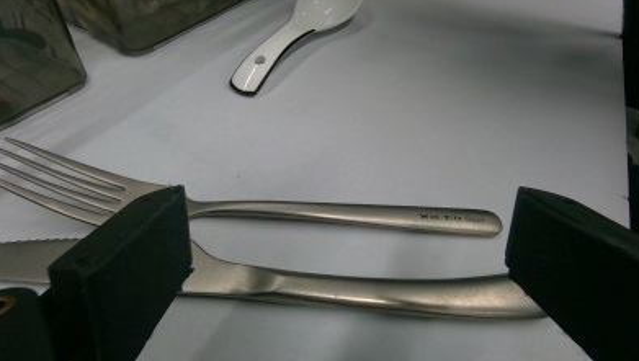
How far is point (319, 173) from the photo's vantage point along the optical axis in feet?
0.536

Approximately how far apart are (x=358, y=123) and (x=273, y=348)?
0.118 meters

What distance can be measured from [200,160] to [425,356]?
11.9cm

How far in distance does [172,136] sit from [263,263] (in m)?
0.078

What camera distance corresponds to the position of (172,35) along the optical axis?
20.9cm

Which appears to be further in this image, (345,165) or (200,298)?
(345,165)

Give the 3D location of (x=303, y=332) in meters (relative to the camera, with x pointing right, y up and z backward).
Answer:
(-0.005, -0.051, -0.119)

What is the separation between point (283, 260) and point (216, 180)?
47 mm

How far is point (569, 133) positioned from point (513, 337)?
0.466 ft

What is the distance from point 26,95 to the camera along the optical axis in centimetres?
15.5

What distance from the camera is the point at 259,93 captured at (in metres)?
0.192

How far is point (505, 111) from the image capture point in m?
0.214

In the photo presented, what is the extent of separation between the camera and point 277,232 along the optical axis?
0.140 metres

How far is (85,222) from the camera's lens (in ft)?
0.428

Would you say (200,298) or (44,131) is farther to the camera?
(44,131)

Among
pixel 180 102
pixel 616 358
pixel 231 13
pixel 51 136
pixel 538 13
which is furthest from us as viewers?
pixel 538 13

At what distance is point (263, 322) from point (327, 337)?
2.2cm

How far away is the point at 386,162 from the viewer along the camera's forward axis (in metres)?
0.174

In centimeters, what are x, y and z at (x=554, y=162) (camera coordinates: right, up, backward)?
(12.7, 1.0, -19.1)

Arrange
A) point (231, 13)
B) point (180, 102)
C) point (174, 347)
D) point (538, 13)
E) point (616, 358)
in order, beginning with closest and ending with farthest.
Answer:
point (616, 358) < point (174, 347) < point (180, 102) < point (231, 13) < point (538, 13)

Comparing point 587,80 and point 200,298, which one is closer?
point 200,298

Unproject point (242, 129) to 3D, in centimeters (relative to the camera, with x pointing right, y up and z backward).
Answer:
(-3.8, 2.5, -17.4)

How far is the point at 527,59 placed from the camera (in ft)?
0.846
